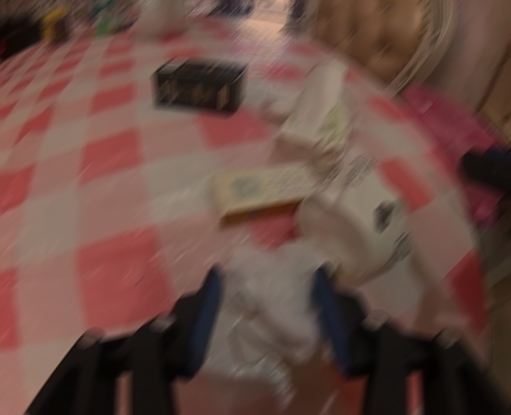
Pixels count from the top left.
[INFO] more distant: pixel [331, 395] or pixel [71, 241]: pixel [71, 241]
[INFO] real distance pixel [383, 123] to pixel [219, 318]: 27.3cm
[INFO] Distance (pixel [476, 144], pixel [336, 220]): 48.5cm
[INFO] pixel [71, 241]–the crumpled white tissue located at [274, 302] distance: 13.3cm
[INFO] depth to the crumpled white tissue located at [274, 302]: 11.3cm
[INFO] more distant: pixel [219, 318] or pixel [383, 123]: pixel [383, 123]
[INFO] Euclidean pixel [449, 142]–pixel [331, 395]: 31.2cm
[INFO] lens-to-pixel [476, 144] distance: 35.9cm
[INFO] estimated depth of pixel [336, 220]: 11.8cm
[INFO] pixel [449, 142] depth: 25.0cm
